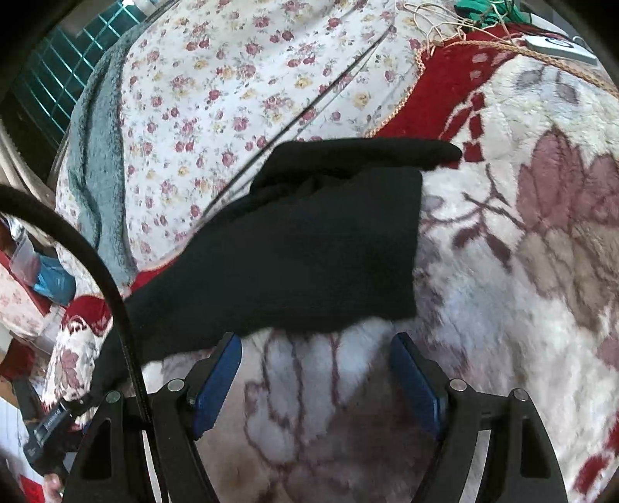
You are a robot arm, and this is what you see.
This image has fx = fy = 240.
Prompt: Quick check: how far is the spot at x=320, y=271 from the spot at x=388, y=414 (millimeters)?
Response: approx. 90 mm

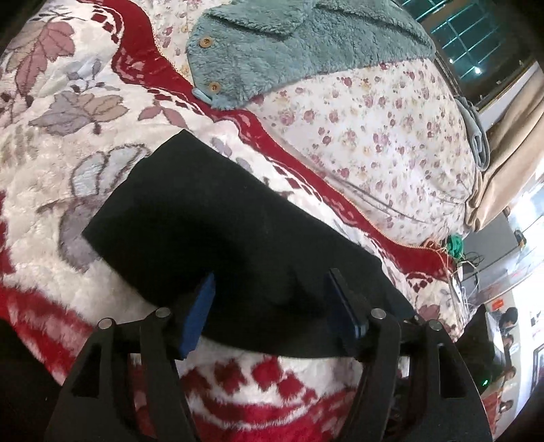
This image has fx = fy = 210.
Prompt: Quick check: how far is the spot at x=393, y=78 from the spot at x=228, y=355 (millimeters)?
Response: approx. 647 mm

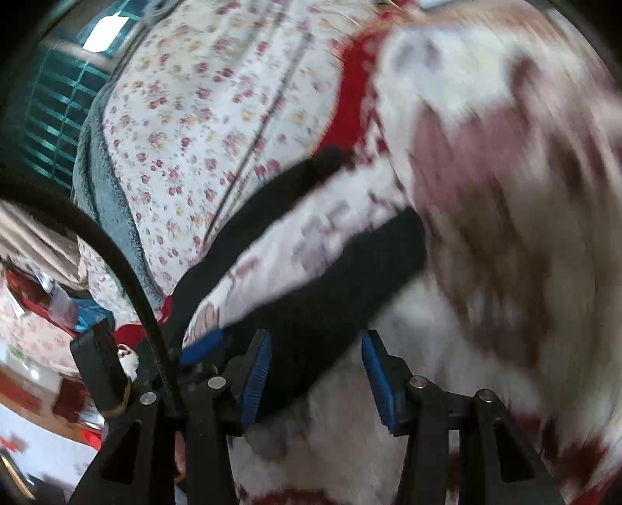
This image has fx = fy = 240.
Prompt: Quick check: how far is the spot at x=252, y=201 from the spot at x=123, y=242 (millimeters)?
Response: approx. 526 mm

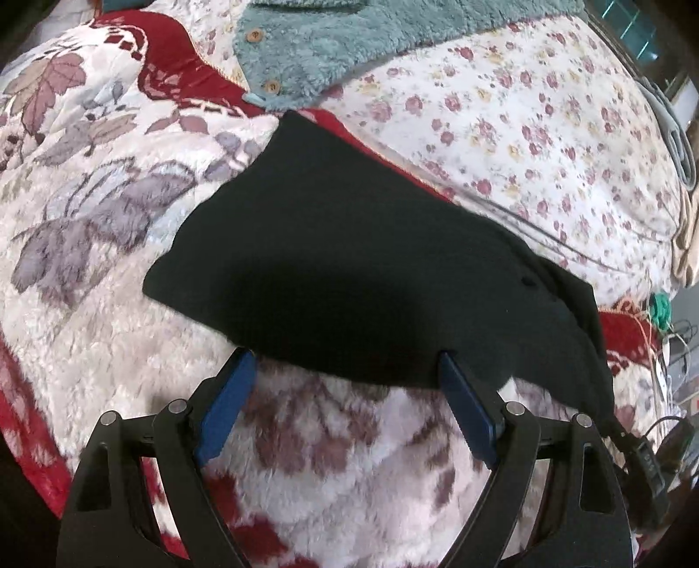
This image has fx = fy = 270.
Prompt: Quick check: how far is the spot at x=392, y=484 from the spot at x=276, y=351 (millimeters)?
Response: approx. 91 mm

